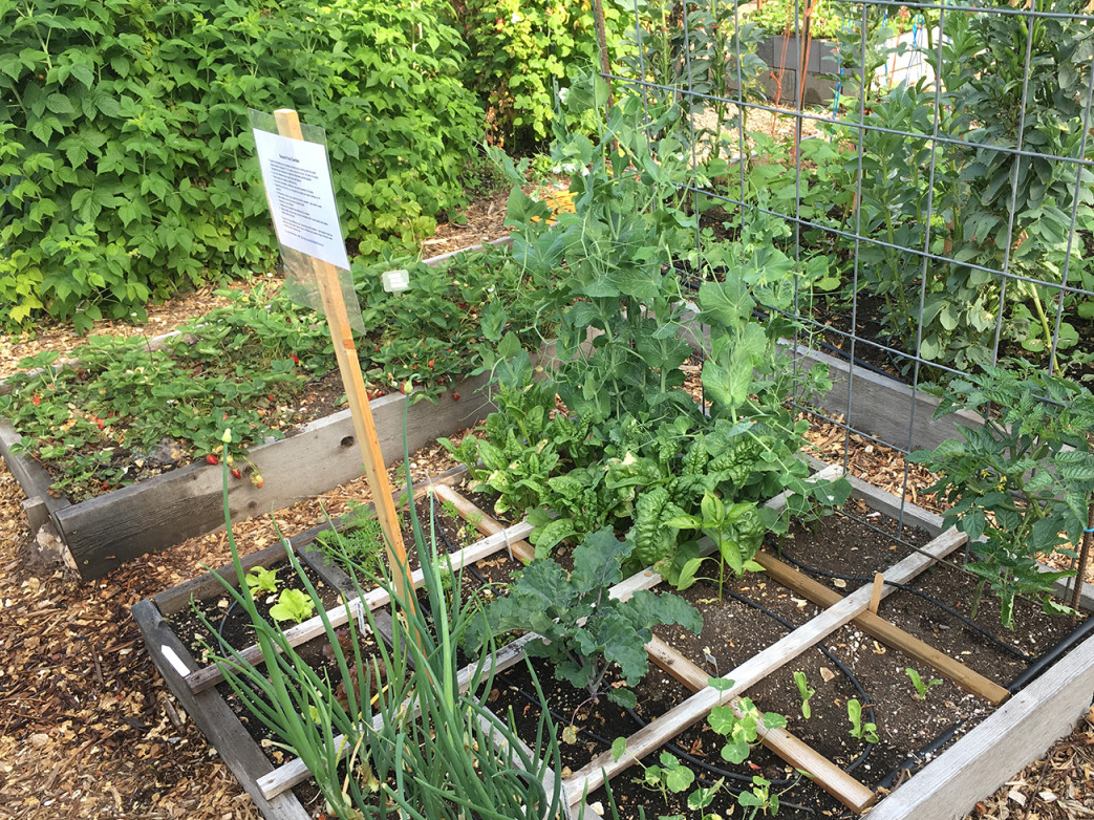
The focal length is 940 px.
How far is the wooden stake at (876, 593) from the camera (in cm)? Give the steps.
Edge pixels: (880, 572), (872, 613)
Physical size ≈ 10.2 cm
Size in pixels = sqrt((880 - 872)^2 + (613 - 572)^2) = 42 px
Distance from the camera = focal length * physical size / size in pixels = 940 * 10.2 / 42 = 228.3 cm
